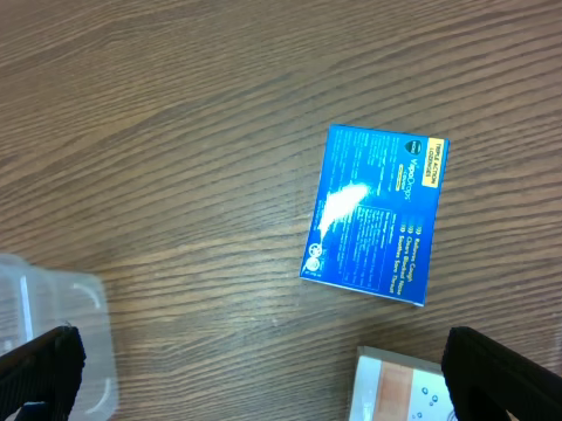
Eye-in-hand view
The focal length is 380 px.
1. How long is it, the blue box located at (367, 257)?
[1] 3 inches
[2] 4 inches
2
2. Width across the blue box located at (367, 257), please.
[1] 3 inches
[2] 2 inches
1
